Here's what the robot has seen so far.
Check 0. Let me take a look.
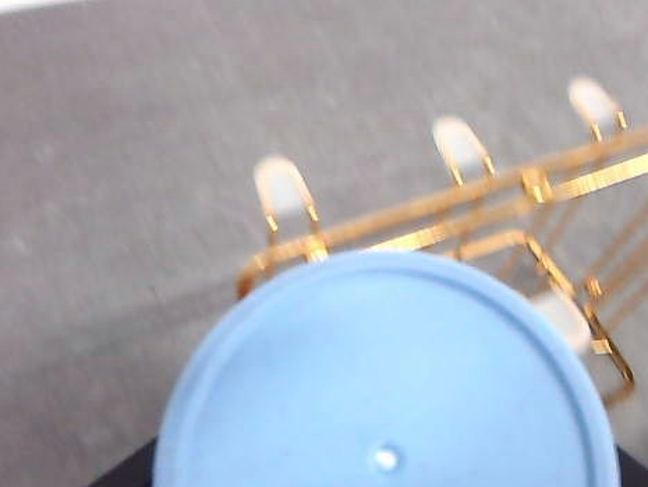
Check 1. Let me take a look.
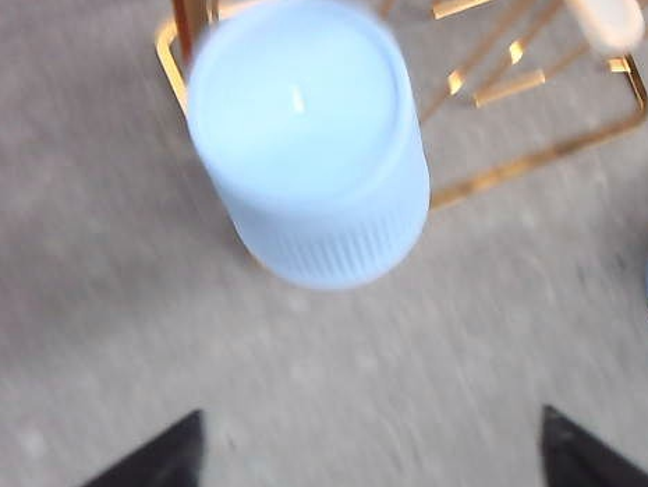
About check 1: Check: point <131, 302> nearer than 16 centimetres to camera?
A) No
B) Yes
A) No
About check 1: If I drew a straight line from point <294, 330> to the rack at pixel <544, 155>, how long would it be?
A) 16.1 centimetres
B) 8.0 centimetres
A) 16.1 centimetres
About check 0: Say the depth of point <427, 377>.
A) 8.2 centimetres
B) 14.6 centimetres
A) 8.2 centimetres
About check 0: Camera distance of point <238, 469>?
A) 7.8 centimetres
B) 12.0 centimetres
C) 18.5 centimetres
A) 7.8 centimetres
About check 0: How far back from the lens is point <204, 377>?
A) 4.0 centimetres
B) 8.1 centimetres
B) 8.1 centimetres
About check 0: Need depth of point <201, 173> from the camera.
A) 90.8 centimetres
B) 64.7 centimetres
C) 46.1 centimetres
C) 46.1 centimetres
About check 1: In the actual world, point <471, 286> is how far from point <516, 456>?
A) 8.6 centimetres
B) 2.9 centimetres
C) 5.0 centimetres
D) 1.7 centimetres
A) 8.6 centimetres
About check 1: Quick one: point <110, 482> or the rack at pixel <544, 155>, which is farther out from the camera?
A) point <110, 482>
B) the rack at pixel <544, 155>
B) the rack at pixel <544, 155>
